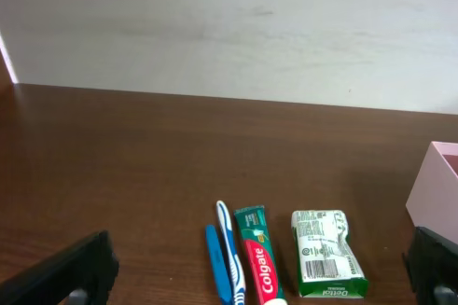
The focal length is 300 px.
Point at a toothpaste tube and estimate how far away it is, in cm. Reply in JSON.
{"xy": [249, 215], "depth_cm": 32.8}
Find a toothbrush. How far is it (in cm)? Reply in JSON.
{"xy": [237, 273], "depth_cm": 26.3}
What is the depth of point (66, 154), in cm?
42.8
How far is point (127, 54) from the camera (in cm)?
60.7
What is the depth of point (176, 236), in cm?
31.1
